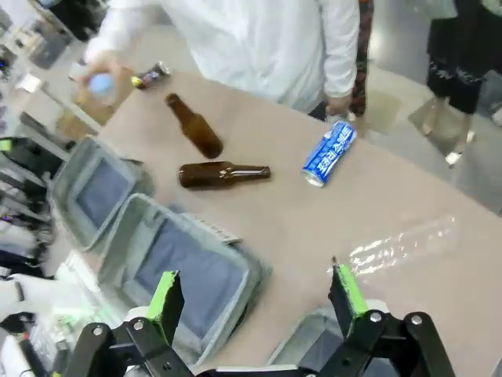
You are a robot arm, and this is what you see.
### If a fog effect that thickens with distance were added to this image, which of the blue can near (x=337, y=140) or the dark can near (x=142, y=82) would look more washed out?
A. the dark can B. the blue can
A

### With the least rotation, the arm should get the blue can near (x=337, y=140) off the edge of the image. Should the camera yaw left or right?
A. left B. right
A

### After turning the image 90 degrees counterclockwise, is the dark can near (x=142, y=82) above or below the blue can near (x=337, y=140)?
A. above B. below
B

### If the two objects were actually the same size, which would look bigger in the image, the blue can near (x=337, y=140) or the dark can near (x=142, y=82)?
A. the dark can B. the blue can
B

